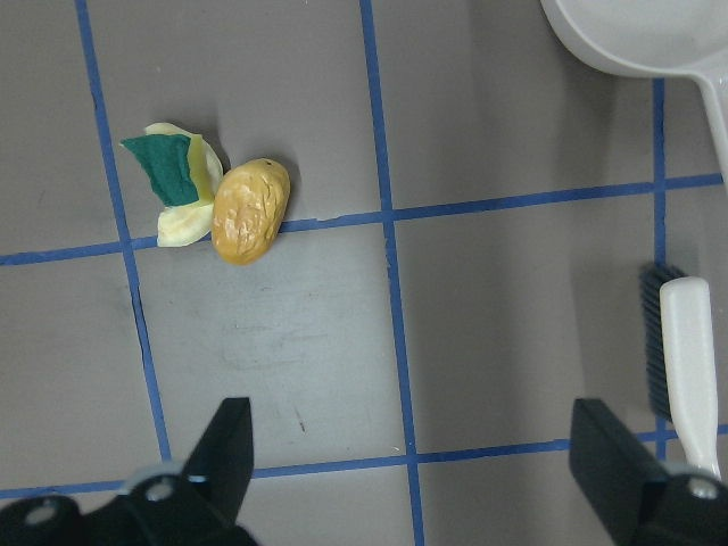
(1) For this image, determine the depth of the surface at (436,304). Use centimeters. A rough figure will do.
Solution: The depth is 47 centimeters.
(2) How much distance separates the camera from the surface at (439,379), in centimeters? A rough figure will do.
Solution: About 48 centimeters from the camera.
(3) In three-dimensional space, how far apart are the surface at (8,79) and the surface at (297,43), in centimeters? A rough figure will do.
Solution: Estimated: 25 centimeters.
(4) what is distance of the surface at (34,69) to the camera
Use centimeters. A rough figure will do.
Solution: Somewhere near 45 centimeters.
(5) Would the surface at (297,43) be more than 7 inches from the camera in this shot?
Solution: yes
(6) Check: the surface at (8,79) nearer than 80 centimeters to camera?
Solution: yes
